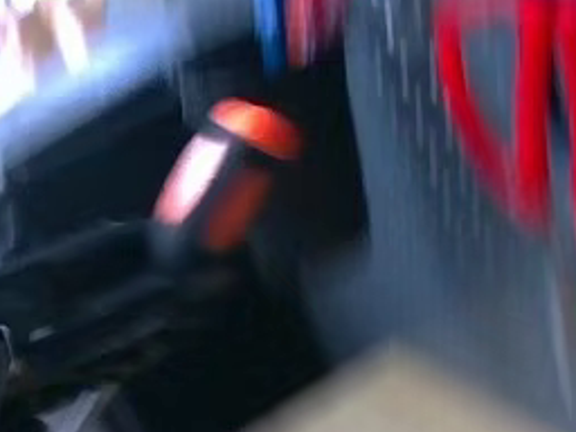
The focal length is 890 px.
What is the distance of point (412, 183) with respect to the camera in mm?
462

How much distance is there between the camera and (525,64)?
11.02 inches

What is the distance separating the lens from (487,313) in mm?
467

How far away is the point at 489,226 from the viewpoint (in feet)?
1.376

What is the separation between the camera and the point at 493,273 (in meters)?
0.439

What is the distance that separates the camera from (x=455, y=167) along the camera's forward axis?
1.364 ft

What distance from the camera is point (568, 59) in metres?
0.266

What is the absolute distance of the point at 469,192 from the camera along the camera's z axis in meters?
0.418

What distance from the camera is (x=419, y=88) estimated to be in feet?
1.348
